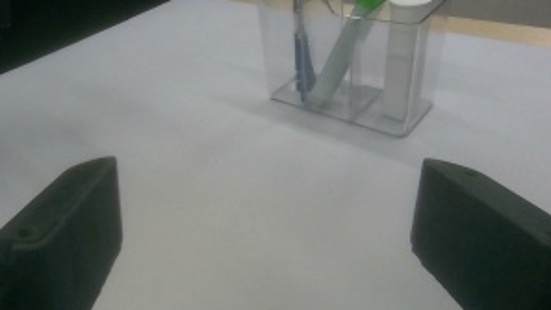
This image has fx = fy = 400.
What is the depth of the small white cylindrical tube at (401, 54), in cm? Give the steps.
Real span ≈ 2.0 cm
Edges: (388, 52), (421, 57)
Span in the image = √((421 − 388)² + (57 − 52)²) = 33 px
Depth = focal length × real span ÷ span in the image = 400 × 2.0 ÷ 33 = 24.2 cm
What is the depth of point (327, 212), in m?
0.25
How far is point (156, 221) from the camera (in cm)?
26.4
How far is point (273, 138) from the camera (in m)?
0.32
